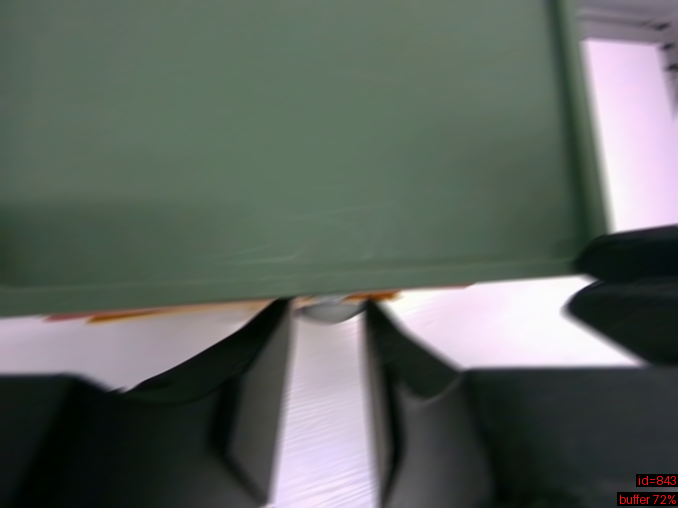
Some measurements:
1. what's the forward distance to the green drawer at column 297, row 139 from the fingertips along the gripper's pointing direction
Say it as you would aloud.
one centimetre
